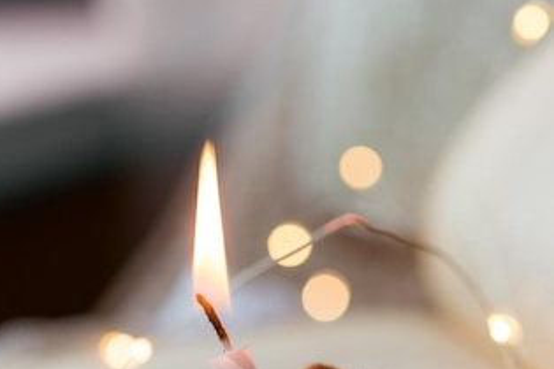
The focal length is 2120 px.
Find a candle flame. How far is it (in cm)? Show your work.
Pixel: (210, 236)
Endpoints: (206, 143), (220, 310)
Size in the image = sqrt((220 - 206)^2 + (310 - 143)^2) = 168 px
Physical size ≈ 2.6 cm
Depth = focal length * physical size / size in the image = 2120 * 2.6 / 168 = 32.8 cm
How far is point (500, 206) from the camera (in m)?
0.45
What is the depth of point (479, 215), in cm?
46.0
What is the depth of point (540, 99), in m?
0.46
